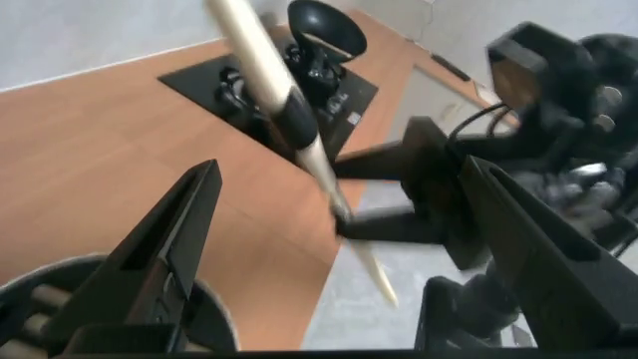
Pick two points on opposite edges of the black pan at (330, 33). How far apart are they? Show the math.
Actual span ≈ 24.9 cm
Endpoints: (288, 15), (365, 48)
Span in pixels = sqrt((365 - 288)^2 + (48 - 15)^2) = 84 px
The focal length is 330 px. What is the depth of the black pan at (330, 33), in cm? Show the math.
Depth = focal length * actual span / span in pixels = 330 * 24.9 / 84 = 97.8 cm
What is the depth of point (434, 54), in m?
1.904
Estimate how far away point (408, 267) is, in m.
1.677
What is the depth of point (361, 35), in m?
1.006
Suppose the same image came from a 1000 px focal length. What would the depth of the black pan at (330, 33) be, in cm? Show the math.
Depth = focal length * actual span / span in pixels = 1000 * 24.9 / 84 = 296.4 cm
